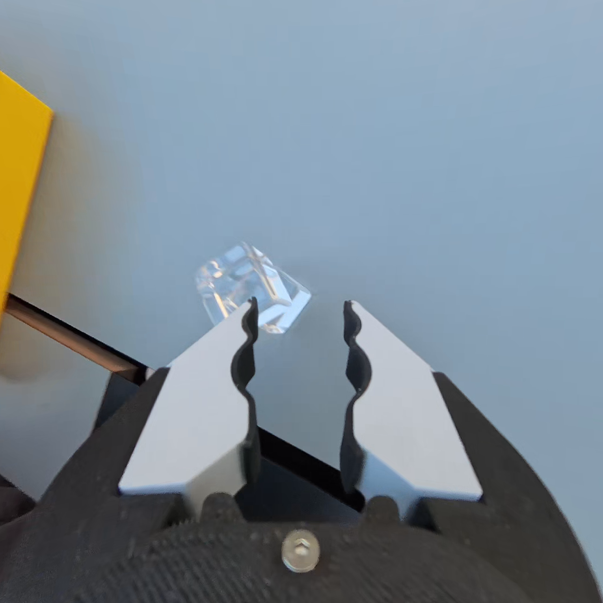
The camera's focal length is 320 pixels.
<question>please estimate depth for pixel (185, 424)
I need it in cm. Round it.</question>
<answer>7 centimeters</answer>
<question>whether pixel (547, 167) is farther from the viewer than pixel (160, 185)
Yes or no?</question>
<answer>no</answer>
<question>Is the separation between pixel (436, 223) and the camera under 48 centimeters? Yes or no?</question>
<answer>yes</answer>
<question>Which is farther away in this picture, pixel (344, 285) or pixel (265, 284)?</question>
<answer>pixel (344, 285)</answer>
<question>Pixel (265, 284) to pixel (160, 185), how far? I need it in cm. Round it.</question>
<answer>18 centimeters</answer>
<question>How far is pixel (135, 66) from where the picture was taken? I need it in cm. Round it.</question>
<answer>30 centimeters</answer>
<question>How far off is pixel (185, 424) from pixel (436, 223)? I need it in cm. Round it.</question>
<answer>20 centimeters</answer>
